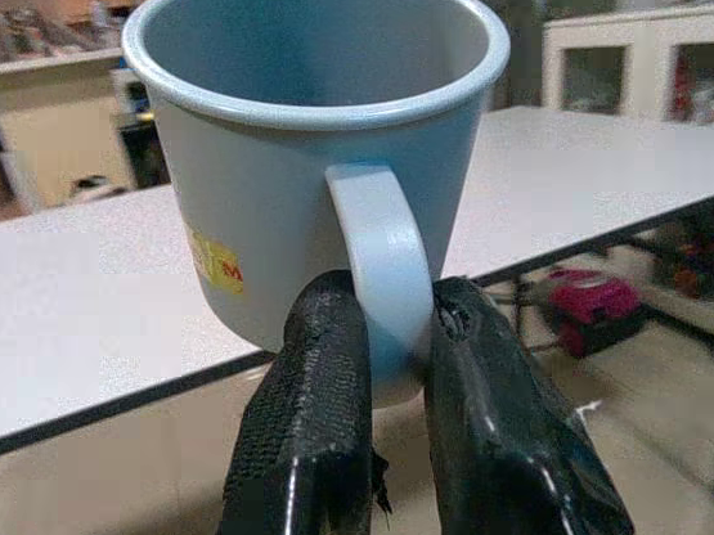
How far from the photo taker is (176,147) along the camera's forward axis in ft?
0.33

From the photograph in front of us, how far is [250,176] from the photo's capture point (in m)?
0.09

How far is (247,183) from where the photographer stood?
0.10 meters

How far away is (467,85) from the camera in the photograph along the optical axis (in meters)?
0.09

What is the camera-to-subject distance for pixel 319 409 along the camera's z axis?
0.202 ft

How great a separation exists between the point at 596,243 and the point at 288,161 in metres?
0.50

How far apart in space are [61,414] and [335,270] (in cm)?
35.6

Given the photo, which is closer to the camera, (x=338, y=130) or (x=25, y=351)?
(x=338, y=130)

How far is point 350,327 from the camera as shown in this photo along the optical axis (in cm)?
7.5

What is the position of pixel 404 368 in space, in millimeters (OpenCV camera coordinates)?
(8, 16, 84)

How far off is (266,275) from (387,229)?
0.04 meters

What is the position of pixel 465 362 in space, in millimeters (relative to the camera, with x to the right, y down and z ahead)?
(14, 12, 69)

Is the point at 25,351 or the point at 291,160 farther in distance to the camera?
the point at 25,351

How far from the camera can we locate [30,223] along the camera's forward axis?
2.719 ft

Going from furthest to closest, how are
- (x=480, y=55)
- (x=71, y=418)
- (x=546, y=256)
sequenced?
(x=546, y=256), (x=71, y=418), (x=480, y=55)

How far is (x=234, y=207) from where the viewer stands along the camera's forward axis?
0.10 metres
